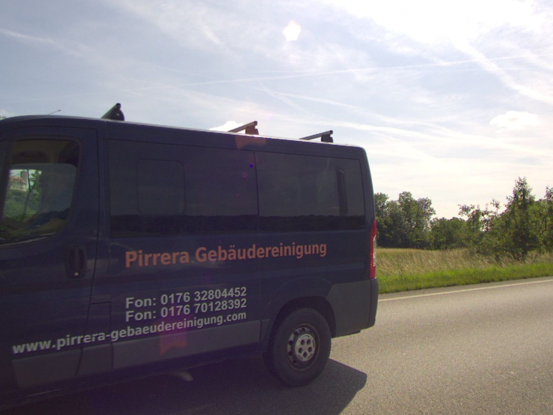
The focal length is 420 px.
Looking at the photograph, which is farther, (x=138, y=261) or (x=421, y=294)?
(x=421, y=294)

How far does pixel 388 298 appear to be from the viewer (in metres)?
4.69

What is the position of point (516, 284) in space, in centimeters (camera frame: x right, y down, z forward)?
(542, 170, 1025)

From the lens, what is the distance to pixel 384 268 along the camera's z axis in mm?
4496

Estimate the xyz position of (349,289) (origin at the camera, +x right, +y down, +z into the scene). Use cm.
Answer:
(69, 76, 412)

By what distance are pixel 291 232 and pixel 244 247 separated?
1.74 ft

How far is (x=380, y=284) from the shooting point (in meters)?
4.38

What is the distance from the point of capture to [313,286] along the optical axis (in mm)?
3857

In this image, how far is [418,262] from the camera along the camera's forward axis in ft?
15.6

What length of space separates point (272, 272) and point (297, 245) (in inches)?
13.8

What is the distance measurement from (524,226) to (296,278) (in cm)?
2529

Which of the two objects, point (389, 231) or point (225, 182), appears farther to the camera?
point (389, 231)

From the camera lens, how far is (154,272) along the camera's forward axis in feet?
9.81

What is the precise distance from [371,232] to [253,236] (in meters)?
1.46

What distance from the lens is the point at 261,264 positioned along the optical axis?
3542mm

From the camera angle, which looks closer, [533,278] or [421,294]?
[421,294]

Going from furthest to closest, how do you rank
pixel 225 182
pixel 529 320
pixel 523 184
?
pixel 523 184
pixel 529 320
pixel 225 182

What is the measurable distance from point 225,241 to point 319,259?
101cm

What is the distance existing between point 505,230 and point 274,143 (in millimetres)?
23714

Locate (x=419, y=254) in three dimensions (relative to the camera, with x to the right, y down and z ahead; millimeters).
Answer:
(1559, 498, 4850)

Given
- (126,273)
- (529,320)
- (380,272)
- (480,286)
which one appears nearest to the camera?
(126,273)

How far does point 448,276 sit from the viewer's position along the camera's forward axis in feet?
35.9

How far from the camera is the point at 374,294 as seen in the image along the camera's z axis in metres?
4.76
